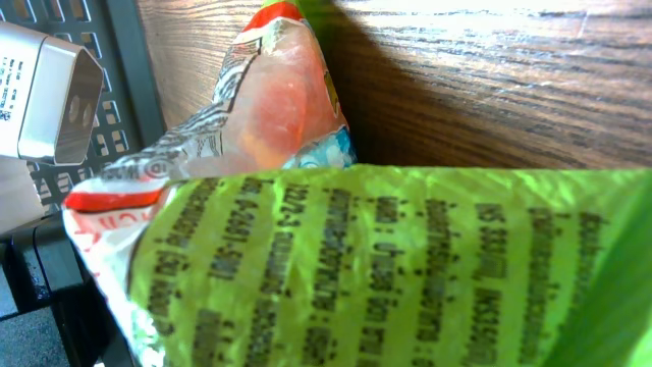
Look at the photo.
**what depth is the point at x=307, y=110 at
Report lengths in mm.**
approx. 79 mm

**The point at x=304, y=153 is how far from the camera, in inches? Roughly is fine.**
approx. 3 in

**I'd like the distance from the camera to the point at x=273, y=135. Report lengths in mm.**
approx. 74 mm

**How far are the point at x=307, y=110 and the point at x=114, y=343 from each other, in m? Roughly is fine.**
approx. 0.11 m

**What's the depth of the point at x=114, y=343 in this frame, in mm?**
approx. 117 mm

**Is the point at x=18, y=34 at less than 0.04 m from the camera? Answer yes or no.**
no

